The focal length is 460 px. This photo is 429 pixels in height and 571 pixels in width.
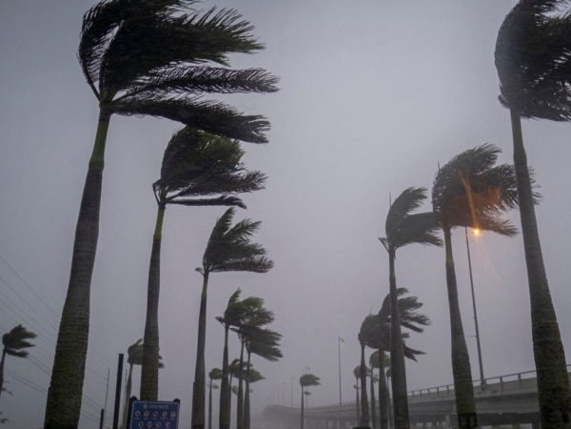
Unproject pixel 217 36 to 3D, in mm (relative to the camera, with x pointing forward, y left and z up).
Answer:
(10500, 1514, 3989)

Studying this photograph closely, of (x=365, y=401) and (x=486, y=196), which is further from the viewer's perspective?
(x=365, y=401)

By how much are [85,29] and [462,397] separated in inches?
596

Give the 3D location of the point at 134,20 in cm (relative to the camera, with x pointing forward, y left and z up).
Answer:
(972, 308, 397)

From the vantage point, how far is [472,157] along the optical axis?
15849mm

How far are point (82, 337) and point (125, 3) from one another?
6.68m

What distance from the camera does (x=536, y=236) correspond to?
35.6ft

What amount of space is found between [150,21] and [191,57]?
3.89 ft

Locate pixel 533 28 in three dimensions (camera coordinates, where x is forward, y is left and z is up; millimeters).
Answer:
(10958, -6129, 4604)

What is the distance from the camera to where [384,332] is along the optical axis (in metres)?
30.8

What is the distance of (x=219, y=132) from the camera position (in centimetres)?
1264

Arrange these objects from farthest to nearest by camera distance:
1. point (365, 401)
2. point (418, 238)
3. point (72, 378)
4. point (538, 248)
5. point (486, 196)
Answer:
point (365, 401) > point (418, 238) > point (486, 196) > point (538, 248) > point (72, 378)

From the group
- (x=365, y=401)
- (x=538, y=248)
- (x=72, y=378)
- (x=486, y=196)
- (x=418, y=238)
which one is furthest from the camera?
(x=365, y=401)

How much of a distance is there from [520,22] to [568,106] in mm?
2822

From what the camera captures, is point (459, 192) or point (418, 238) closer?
point (459, 192)

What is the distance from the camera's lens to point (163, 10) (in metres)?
10.0

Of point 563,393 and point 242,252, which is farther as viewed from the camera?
point 242,252

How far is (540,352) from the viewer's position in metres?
10.0

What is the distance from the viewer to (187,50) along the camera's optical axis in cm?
1059

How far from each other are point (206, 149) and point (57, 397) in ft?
30.6

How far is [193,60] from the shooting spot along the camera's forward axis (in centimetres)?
1102

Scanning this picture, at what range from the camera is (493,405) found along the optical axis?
32.4 meters

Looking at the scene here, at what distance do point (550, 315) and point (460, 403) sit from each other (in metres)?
6.46
